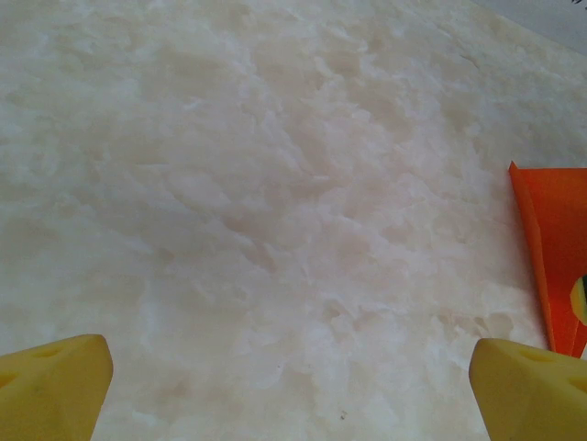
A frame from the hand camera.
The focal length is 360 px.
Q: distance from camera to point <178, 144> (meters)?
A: 0.269 m
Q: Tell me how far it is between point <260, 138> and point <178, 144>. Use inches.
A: 2.6 in
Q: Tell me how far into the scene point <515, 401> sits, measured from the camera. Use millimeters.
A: 77 mm
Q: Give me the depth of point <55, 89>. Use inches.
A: 10.1 in
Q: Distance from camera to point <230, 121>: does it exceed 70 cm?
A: No
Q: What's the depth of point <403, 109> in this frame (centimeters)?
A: 35.7 cm
